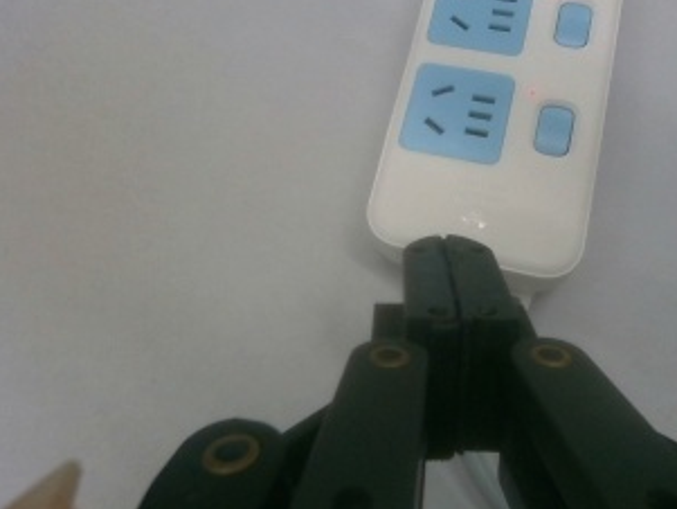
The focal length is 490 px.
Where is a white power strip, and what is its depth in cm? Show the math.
Location: (493, 134)
Edge pixels: (396, 102), (600, 138)
Size in pixels = √((600 - 396)² + (138 - 102)²) = 207 px
Actual size ≈ 6.9 cm
Depth = focal length × actual size / size in pixels = 490 × 6.9 / 207 = 16.3 cm
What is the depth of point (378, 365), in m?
0.072
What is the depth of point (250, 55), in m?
0.211
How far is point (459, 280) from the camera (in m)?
0.095
